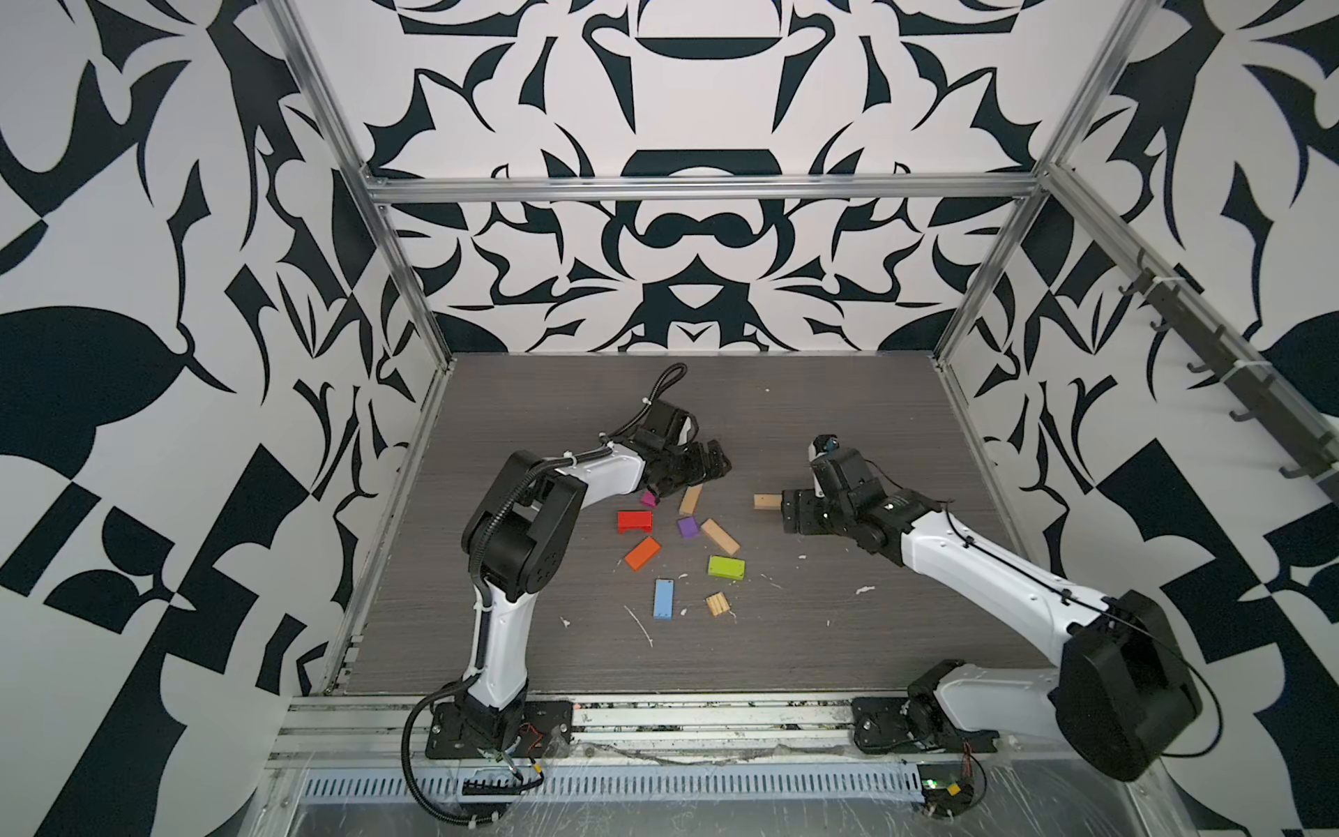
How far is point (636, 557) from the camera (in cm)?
91.3
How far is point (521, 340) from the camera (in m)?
1.255
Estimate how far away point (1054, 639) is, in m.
0.450
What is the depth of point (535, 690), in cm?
79.1
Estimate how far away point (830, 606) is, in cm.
86.4
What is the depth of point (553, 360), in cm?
123.9
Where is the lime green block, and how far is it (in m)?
(721, 566), 0.900 m
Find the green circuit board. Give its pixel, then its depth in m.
(948, 790), 0.713 m
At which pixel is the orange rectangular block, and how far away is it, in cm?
(648, 547), 92.2 cm
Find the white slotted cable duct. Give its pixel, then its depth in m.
(835, 782), 0.719 m
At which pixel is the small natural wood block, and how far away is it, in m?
(718, 603), 0.860 m
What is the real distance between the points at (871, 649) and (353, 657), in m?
0.813
